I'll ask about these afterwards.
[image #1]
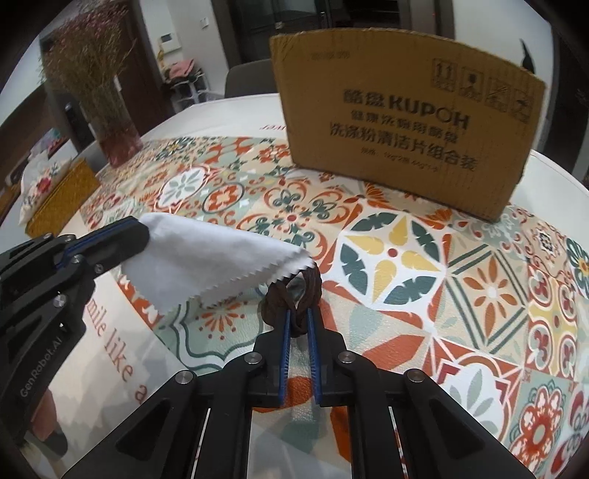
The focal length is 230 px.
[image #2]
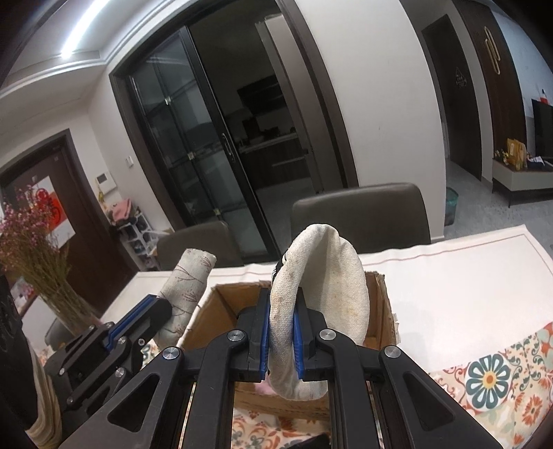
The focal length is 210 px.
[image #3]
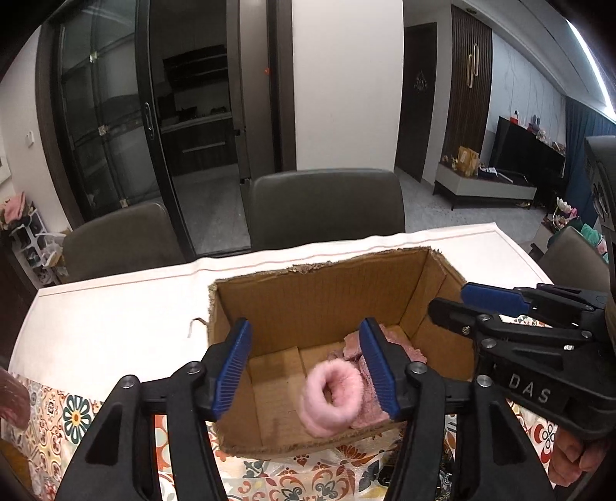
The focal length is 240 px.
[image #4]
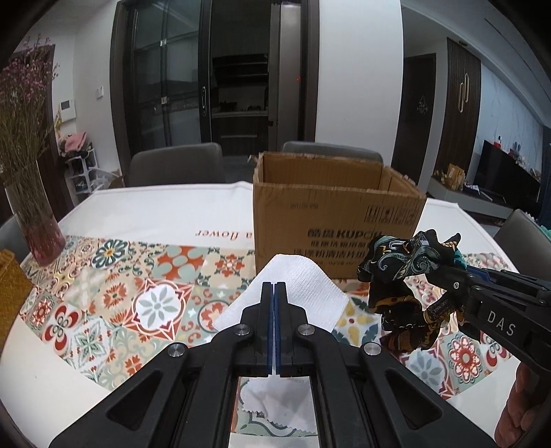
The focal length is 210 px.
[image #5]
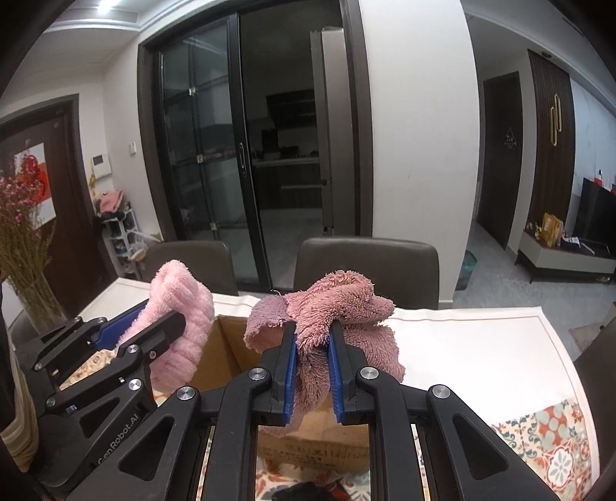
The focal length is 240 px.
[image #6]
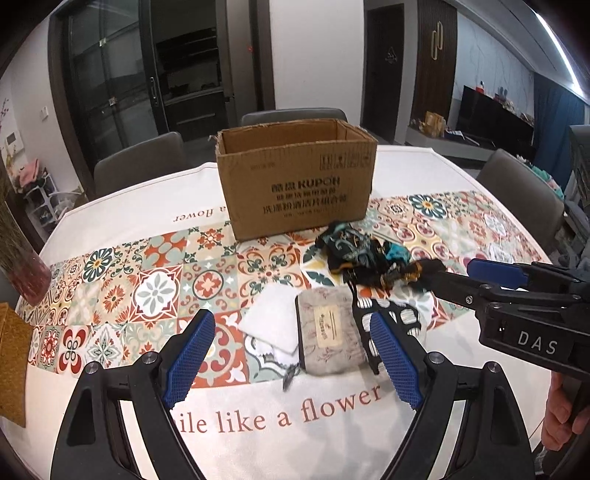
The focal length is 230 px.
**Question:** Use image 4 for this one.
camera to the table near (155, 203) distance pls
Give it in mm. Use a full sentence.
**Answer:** The z-distance from the camera to the table near (155, 203) is 530 mm.

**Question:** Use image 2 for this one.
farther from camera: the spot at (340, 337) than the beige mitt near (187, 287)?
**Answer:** Nope.

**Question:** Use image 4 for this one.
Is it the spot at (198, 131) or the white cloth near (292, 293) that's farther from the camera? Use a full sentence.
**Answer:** Out of the spot at (198, 131) and the white cloth near (292, 293), the one further from the camera is the spot at (198, 131).

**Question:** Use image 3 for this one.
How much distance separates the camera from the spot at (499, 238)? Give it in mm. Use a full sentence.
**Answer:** The estimated depth of the spot at (499, 238) from the camera is 510 mm.

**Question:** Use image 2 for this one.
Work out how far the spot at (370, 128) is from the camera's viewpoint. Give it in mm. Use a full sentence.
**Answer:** The distance between the lens and the spot at (370, 128) is 990 mm.

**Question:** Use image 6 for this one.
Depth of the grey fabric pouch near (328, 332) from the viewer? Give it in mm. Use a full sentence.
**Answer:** The range from the camera to the grey fabric pouch near (328, 332) is 241 mm.

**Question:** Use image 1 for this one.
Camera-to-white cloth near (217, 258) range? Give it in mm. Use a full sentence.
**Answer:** From where the picture was taken, the white cloth near (217, 258) is about 129 mm away.

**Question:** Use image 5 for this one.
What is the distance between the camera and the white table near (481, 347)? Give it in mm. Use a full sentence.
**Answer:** Looking through the camera, the white table near (481, 347) is about 380 mm away.

